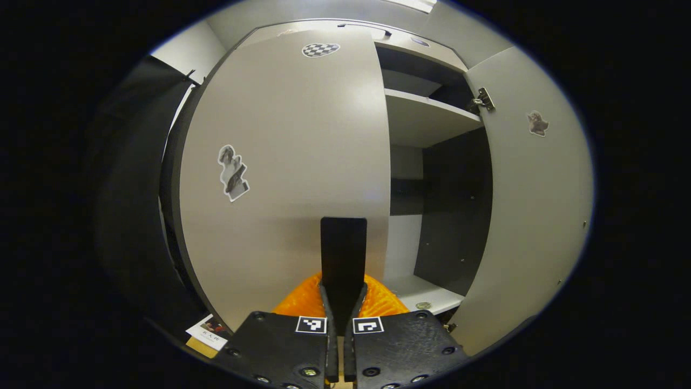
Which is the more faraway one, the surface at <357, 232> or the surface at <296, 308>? the surface at <357, 232>
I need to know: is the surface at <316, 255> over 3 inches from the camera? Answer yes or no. yes
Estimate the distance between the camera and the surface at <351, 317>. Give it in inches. 2.8 inches
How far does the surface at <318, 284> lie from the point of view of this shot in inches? 4.4 inches
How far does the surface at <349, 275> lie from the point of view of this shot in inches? 4.4 inches
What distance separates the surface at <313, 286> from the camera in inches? 4.4 inches
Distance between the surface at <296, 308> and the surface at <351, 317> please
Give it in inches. 1.4 inches
